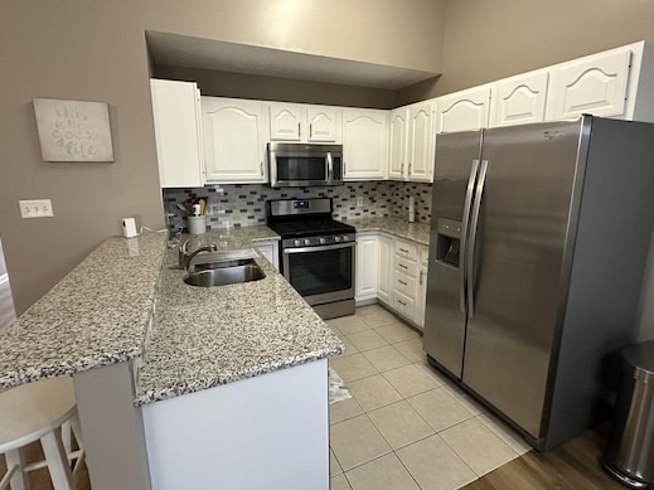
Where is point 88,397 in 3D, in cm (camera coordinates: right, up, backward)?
(-58, -37, -83)

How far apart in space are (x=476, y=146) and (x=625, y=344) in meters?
1.45

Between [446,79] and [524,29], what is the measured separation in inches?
29.4

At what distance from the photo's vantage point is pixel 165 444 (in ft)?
3.40

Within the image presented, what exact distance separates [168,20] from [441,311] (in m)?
2.67

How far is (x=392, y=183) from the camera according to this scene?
3.91m

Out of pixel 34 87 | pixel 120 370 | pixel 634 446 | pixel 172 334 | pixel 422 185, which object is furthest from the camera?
pixel 422 185

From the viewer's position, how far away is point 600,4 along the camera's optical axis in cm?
190

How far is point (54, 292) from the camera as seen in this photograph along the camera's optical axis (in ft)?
3.76

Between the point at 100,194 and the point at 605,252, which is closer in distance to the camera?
the point at 605,252

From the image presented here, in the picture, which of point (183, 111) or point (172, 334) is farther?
point (183, 111)

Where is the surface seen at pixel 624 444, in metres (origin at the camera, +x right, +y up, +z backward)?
(1.46, -0.97, -1.65)

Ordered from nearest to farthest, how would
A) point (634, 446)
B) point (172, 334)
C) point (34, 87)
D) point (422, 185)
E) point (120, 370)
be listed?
point (120, 370), point (172, 334), point (634, 446), point (34, 87), point (422, 185)

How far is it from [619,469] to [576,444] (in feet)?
0.76

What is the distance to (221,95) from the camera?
9.93 feet

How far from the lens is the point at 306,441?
1219 mm

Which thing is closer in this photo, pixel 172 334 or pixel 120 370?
pixel 120 370

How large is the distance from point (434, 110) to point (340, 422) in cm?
250

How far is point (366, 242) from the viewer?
3.36 m

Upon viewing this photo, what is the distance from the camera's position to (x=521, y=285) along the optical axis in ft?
5.70

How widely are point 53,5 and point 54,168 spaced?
943 mm

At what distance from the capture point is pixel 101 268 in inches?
57.2

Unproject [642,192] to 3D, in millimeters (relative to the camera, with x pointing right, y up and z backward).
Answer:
(1665, 285, -1692)
